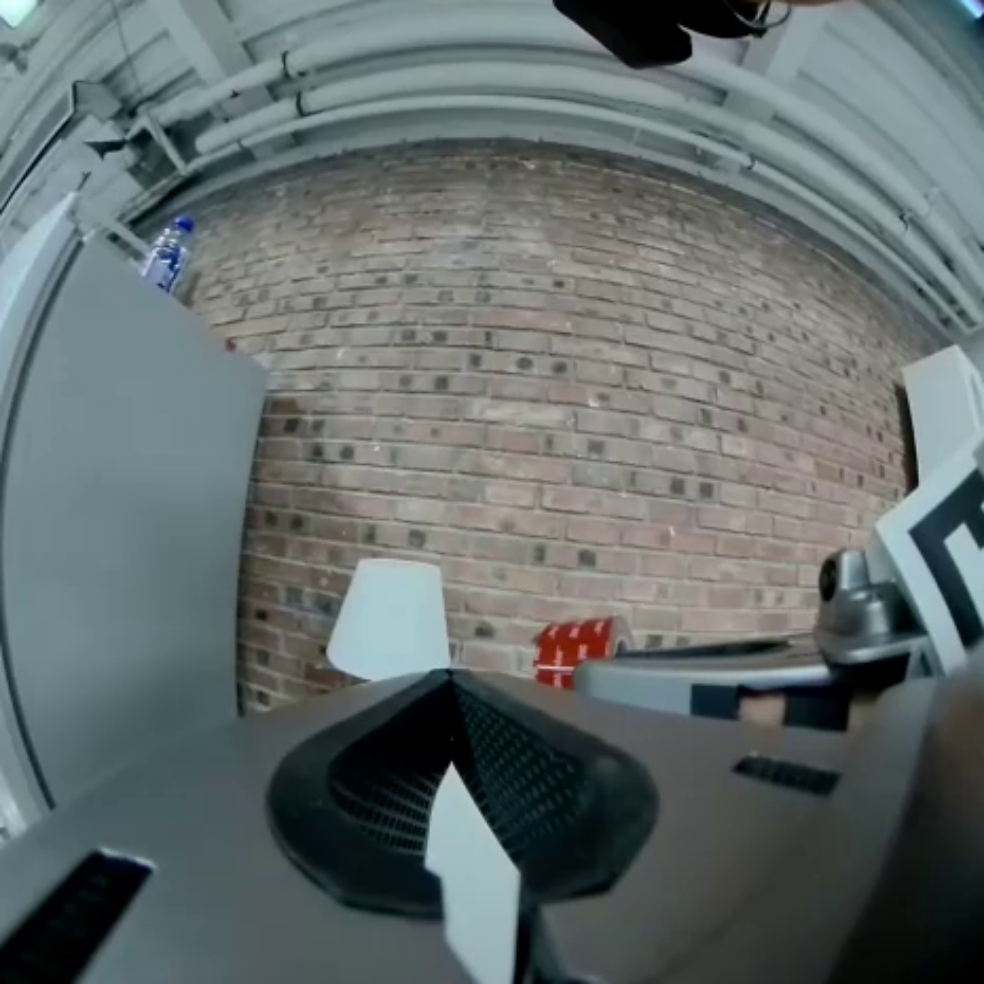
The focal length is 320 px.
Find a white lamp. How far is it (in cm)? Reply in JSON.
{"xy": [390, 621], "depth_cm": 47.8}
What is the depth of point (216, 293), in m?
0.785
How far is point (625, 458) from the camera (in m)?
0.639
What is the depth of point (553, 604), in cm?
64.2
